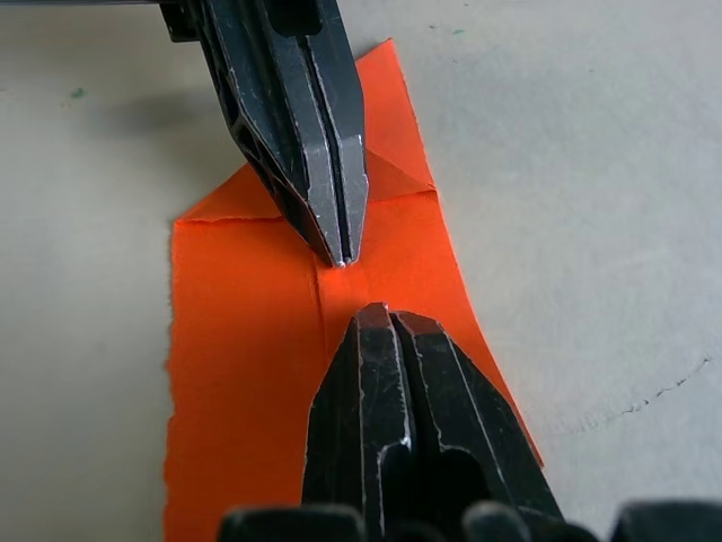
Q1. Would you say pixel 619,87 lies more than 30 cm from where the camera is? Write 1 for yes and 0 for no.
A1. 0

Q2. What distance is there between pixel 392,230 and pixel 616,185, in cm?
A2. The distance is about 7.4 cm.

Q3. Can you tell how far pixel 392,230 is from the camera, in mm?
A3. Somewhere near 122 mm.

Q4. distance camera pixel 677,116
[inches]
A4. The depth is 6.0 in.

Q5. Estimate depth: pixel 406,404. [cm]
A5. The depth is 6.4 cm.

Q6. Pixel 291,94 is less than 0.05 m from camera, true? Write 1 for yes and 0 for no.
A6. 0

